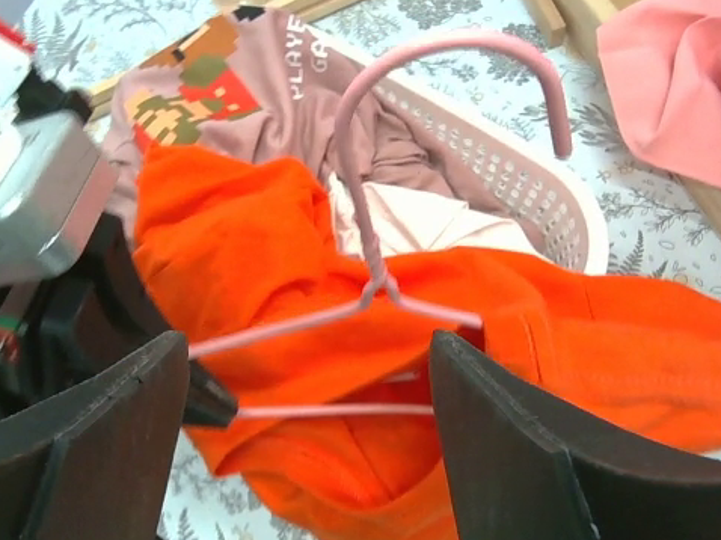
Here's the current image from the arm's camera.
greater camera distance (the spot at pixel 264,317, the spot at pixel 67,534) = The spot at pixel 264,317.
the spot at pixel 264,317–the spot at pixel 233,15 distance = 25 centimeters.
depth margin the spot at pixel 233,15 over the spot at pixel 207,281 = 9 centimeters.
camera depth of the spot at pixel 329,293 = 34 centimeters.
nearest to cam (the spot at pixel 291,406|the spot at pixel 33,433) = The spot at pixel 33,433.
distance from the spot at pixel 33,433 to the spot at pixel 207,281 = 27 centimeters.
